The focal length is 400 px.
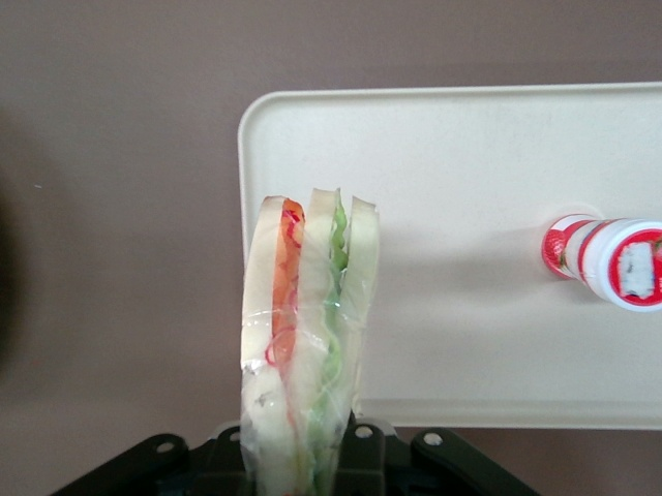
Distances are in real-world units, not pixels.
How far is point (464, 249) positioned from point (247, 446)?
0.813 feet

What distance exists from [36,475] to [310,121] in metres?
0.406

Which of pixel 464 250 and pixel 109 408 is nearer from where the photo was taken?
pixel 464 250

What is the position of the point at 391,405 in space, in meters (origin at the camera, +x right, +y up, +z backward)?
(0.048, -0.128, -0.337)

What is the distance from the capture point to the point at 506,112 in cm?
29.7

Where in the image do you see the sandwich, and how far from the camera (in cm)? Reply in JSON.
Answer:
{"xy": [305, 331], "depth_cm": 12.4}

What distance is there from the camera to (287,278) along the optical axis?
5.23 inches

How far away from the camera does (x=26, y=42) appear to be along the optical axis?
30.9 cm

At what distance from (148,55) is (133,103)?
0.038m

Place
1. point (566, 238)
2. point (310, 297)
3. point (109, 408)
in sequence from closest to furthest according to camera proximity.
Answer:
point (310, 297), point (566, 238), point (109, 408)

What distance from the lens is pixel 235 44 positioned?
0.301m

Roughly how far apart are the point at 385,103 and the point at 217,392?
0.904 feet

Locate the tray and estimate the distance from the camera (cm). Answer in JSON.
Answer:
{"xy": [465, 155], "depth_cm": 30.3}

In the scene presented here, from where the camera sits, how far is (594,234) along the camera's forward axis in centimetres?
24.2

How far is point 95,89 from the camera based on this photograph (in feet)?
1.023

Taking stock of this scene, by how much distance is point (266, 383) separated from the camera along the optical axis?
0.116 meters

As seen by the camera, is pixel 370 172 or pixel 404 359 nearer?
pixel 370 172

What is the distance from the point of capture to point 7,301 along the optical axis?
343mm

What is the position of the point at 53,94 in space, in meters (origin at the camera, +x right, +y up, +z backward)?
(-0.221, 0.126, -0.314)
